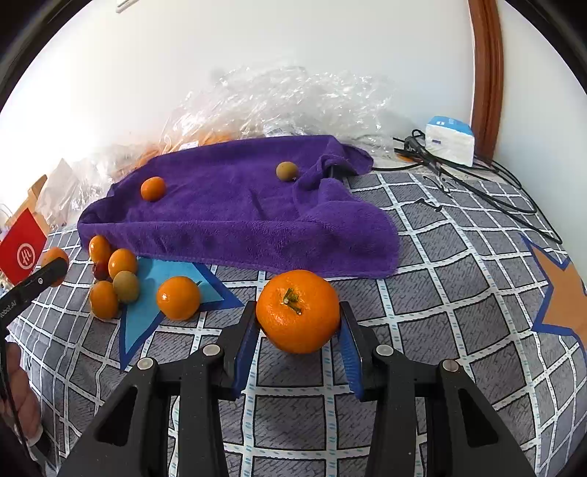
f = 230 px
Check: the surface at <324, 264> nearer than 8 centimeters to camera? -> Nope
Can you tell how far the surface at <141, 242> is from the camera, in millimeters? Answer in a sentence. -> The distance from the camera to the surface at <141, 242> is 181 millimeters.
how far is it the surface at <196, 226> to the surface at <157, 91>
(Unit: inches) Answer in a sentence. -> The surface at <196, 226> and the surface at <157, 91> sit about 18.3 inches from each other.
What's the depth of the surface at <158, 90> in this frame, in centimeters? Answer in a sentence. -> The camera is separated from the surface at <158, 90> by 34.7 centimeters.
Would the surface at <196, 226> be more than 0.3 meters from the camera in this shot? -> Nope
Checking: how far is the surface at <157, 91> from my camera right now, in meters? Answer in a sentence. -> The surface at <157, 91> sits 0.349 meters from the camera.
